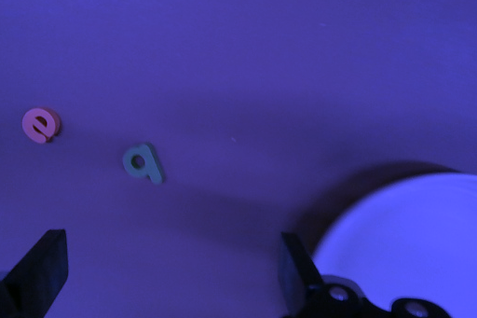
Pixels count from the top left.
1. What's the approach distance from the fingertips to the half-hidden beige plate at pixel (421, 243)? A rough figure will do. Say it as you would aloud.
eleven centimetres
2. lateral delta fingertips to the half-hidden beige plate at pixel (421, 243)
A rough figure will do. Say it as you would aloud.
nineteen centimetres to the right
